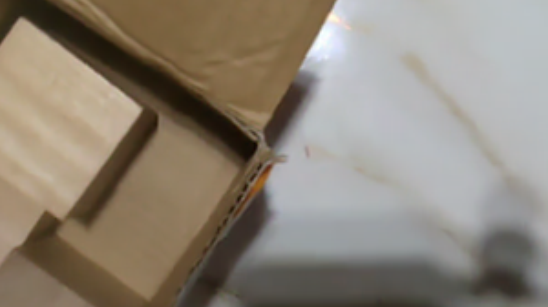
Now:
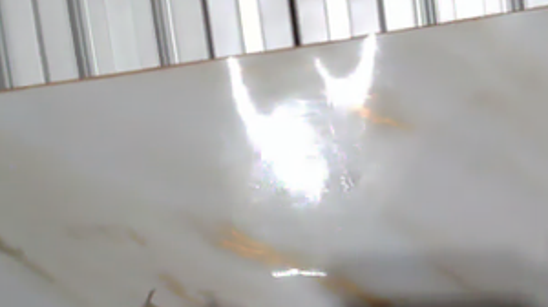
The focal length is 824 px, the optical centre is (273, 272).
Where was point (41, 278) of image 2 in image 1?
out of view
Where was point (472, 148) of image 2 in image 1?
out of view
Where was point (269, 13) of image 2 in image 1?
out of view
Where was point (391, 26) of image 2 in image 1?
out of view
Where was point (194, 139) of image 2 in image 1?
out of view
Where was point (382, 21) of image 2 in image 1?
out of view
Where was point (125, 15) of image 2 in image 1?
out of view
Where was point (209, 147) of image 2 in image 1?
out of view
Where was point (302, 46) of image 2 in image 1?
out of view
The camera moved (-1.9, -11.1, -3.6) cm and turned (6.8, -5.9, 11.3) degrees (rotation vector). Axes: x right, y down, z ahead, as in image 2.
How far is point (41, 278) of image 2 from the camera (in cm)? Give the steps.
Match in image 1: out of view, so can't triangulate
Depth by eye ≈ 45.2 cm
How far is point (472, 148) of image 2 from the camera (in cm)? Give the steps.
Match in image 1: out of view, so can't triangulate
Depth by eye ≈ 43.4 cm
